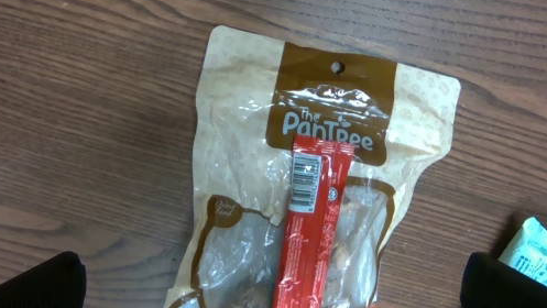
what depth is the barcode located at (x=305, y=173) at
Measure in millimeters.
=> 197
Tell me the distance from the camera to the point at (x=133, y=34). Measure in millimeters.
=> 212
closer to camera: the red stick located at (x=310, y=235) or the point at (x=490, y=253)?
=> red stick located at (x=310, y=235)
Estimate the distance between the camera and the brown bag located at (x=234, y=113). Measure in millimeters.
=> 201
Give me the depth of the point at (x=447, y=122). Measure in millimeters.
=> 220
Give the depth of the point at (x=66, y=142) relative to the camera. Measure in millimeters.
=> 226
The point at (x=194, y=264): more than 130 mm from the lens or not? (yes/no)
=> Yes.
